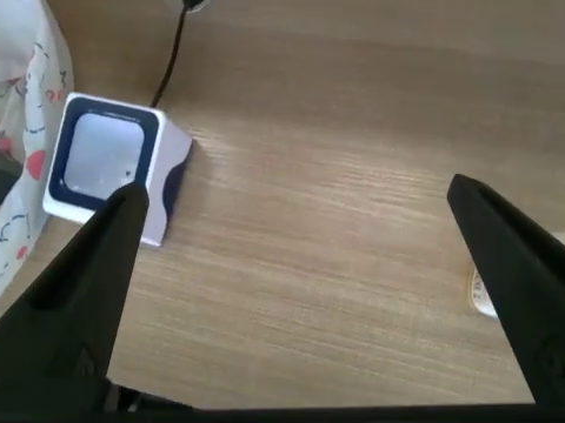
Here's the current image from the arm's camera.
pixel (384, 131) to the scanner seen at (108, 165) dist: 24.4 cm
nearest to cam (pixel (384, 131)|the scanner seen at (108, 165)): The scanner seen at (108, 165)
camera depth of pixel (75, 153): 31.2 cm
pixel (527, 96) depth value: 35.6 cm
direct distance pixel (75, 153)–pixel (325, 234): 22.3 cm
